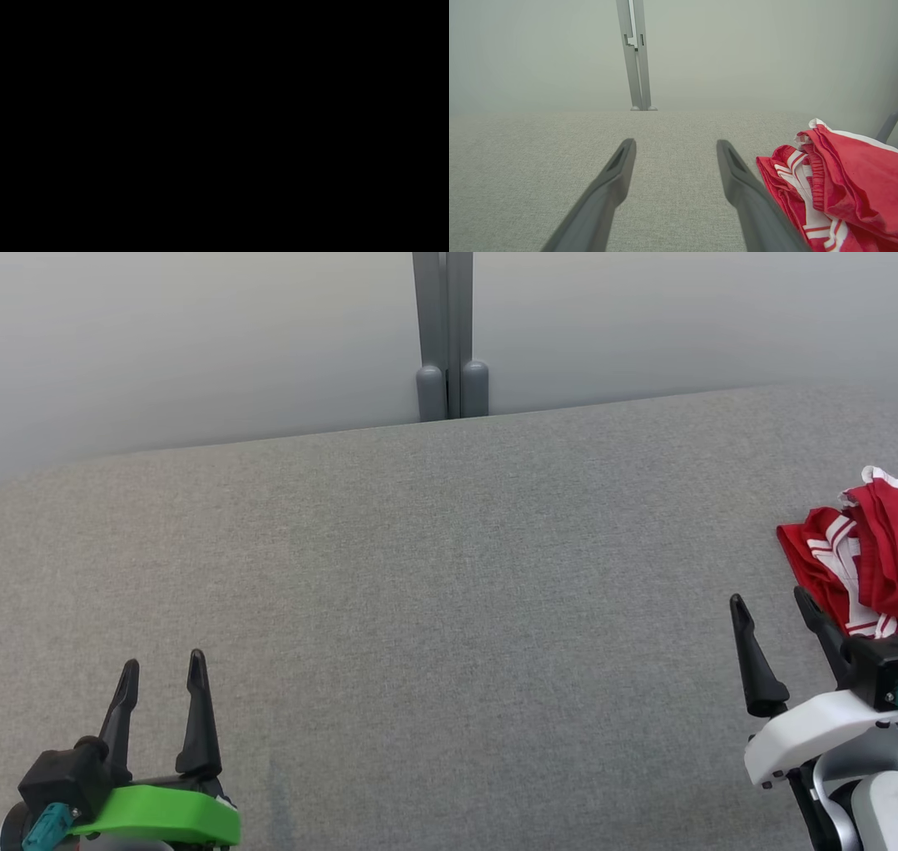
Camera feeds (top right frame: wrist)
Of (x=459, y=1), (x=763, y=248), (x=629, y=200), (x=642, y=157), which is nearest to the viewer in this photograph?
(x=763, y=248)

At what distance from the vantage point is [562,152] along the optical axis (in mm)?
335

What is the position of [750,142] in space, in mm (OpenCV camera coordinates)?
(139, 30, 363)

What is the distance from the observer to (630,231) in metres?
0.224

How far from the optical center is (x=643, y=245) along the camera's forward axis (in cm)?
21.2

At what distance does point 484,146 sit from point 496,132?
55 millimetres

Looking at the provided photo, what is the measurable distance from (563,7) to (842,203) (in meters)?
0.815

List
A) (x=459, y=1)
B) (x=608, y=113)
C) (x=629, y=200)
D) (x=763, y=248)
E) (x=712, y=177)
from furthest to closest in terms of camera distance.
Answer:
(x=459, y=1), (x=608, y=113), (x=712, y=177), (x=629, y=200), (x=763, y=248)

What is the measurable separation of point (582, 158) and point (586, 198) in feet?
0.914

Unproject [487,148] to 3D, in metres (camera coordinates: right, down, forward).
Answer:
(-0.341, 0.042, 0.349)

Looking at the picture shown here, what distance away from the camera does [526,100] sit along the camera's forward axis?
0.807 m

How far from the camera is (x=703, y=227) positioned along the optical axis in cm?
22.9

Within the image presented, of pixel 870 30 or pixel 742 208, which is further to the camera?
pixel 870 30

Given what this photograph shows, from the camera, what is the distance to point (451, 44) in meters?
0.696

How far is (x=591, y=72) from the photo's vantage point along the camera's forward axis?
73.3 cm

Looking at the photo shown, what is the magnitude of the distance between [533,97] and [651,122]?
64.9 cm

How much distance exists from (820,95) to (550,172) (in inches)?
34.34

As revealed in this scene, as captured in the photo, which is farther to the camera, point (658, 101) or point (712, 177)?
point (658, 101)

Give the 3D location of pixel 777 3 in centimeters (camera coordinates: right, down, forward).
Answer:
(31.2, -36.7, 60.3)

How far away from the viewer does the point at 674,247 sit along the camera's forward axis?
21.1cm

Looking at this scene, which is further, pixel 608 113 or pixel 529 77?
pixel 529 77

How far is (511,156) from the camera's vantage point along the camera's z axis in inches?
12.91

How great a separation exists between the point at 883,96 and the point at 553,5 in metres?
1.202
